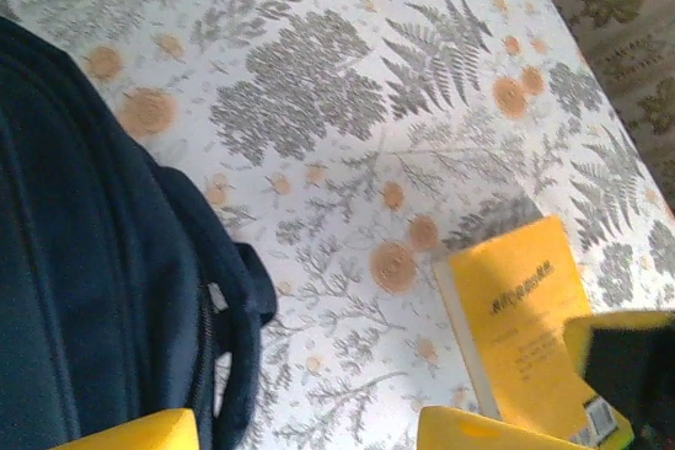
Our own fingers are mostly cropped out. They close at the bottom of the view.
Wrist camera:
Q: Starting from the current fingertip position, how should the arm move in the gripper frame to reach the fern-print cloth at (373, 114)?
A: Right by 0.06 m; up by 0.01 m; forward by 0.32 m.
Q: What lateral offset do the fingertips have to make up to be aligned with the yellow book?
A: Right by 0.17 m.
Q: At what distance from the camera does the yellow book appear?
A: About 0.38 m.
